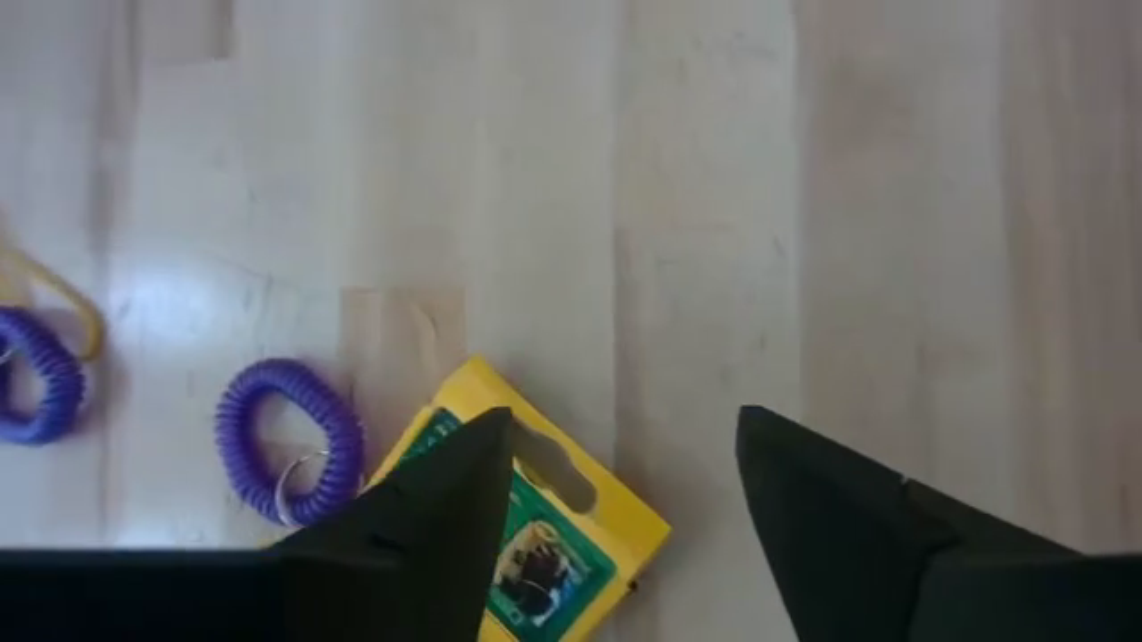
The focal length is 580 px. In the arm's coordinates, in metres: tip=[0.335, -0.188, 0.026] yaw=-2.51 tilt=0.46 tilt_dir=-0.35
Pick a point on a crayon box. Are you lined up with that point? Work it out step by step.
Crayon box: at (555, 534)
Spot straight below the gripper: (656, 406)
Gap right in the picture ≈ -0.022 m
Gap up in the picture ≈ -0.031 m
Picture right, in the arm's axes = (cos(yaw), sin(yaw)) = (cos(-2.51), sin(-2.51)) = (-0.807, -0.590)
Picture up, in the arm's axes = (-sin(yaw), cos(yaw)) = (0.590, -0.807)
Move = gap right × picture right + gap up × picture up = -0.022 × (-0.807, -0.590) + (-0.031) × (0.590, -0.807) = (-0.001, 0.038) m
Target = tip + move = (0.335, -0.188) + (-0.001, 0.038) = (0.334, -0.150) m
Length of the move = √((-0.001)² + 0.038²) = 0.038 m
Lined up (within 0.02 m)? 0.038 ≥ 0.02, so no
